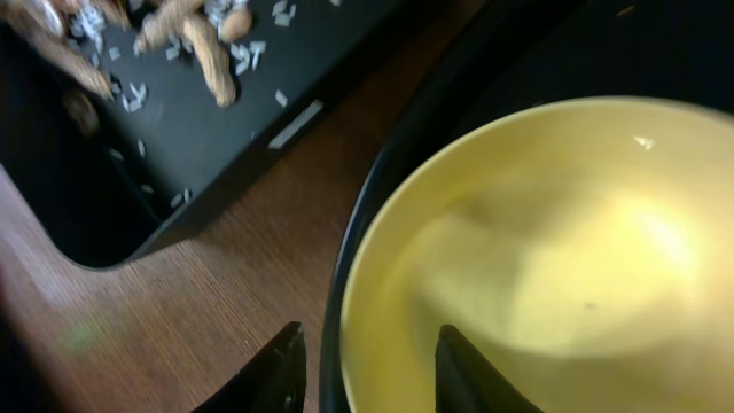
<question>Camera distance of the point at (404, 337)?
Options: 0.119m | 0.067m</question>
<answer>0.119m</answer>
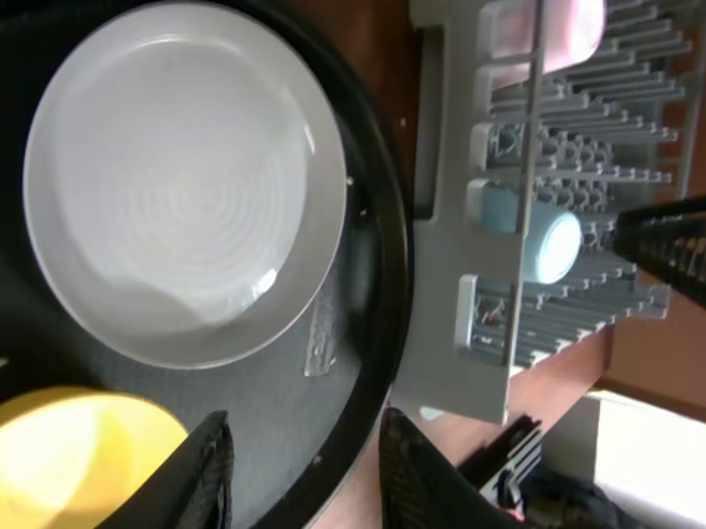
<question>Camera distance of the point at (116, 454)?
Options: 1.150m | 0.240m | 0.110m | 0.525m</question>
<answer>0.240m</answer>
